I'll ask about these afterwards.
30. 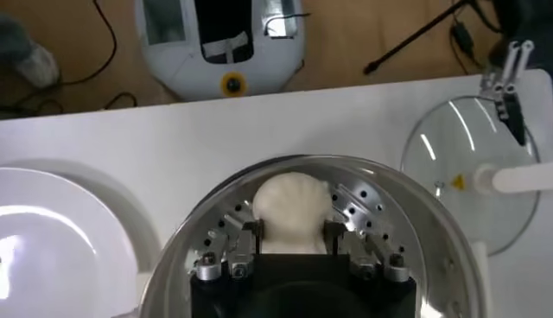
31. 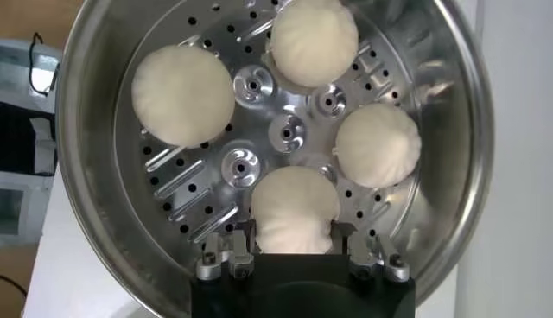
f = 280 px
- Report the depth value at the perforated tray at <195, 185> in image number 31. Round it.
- 23 cm
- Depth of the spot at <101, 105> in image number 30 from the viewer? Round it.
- 111 cm
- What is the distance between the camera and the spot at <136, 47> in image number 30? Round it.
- 113 cm
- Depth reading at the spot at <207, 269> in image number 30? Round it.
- 14 cm
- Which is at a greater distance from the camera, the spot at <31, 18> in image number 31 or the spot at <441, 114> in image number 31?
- the spot at <31, 18> in image number 31
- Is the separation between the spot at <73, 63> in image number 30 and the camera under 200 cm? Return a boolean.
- true
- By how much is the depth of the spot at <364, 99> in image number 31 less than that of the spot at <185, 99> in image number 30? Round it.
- 70 cm
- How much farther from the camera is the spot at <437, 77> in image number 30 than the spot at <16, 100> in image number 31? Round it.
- 60 cm
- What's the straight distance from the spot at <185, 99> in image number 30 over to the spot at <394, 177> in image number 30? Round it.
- 88 cm
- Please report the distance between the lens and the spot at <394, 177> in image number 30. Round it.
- 24 cm
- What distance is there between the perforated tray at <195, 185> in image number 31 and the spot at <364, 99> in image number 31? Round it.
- 18 cm
